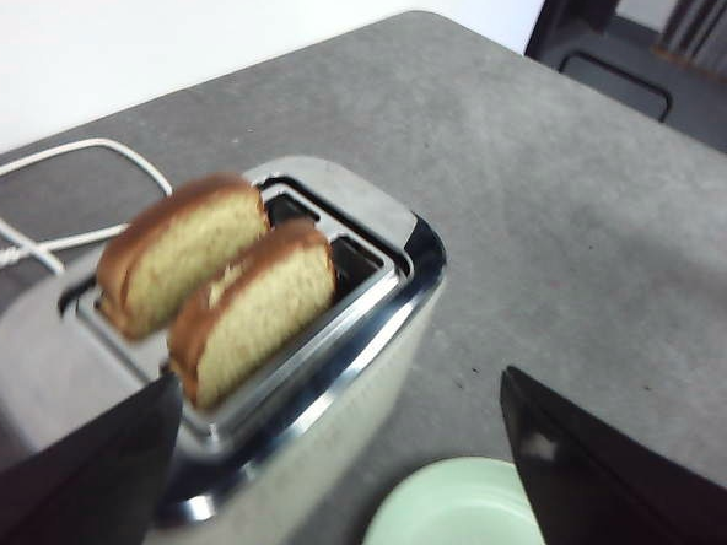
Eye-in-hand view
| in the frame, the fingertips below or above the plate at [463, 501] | above |
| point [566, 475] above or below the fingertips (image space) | below |
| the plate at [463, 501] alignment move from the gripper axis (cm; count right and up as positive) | [8.9, -25.1] |
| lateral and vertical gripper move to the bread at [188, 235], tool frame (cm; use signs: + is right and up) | [-8.2, -2.3] |
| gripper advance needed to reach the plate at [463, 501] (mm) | 222 |
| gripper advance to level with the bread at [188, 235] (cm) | 17.0 |
